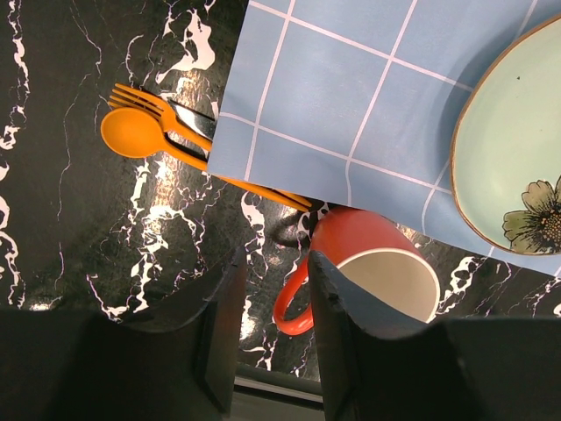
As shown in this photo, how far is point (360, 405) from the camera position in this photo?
0.07 m

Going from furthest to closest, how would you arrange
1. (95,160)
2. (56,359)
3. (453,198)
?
1. (453,198)
2. (95,160)
3. (56,359)

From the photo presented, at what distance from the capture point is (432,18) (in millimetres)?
248

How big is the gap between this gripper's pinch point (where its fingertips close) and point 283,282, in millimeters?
193

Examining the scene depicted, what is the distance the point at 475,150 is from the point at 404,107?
0.07 meters

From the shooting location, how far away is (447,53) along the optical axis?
257 mm

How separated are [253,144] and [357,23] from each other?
0.12m

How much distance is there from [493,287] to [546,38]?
22.8 centimetres

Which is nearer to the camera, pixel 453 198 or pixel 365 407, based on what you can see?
pixel 365 407

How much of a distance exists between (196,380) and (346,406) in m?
0.03

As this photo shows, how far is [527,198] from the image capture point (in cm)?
30.1

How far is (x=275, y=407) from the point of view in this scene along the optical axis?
1.323ft

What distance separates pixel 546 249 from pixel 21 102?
460 mm

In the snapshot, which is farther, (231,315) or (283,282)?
(283,282)

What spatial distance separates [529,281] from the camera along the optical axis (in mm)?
345

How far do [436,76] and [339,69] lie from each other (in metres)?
0.08

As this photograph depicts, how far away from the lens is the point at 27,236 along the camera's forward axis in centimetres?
30.7

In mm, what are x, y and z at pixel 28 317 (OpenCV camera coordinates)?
(-25, 10, 34)

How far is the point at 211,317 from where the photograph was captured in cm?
8.1

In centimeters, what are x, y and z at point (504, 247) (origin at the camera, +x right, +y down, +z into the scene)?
(20.0, 3.1, 30.4)

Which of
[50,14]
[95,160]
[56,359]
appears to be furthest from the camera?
[95,160]

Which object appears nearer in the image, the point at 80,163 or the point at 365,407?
the point at 365,407

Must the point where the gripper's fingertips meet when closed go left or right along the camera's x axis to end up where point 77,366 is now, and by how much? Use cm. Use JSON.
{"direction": "left", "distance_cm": 1.9}

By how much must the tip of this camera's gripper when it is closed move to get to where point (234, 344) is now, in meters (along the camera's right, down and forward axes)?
(-0.015, 0.027, -0.028)

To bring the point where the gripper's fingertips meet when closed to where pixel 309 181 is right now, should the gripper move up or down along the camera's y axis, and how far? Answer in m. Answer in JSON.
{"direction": "up", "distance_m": 0.044}

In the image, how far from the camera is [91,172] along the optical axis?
286mm

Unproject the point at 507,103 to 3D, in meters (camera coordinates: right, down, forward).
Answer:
(0.183, -0.089, 0.273)
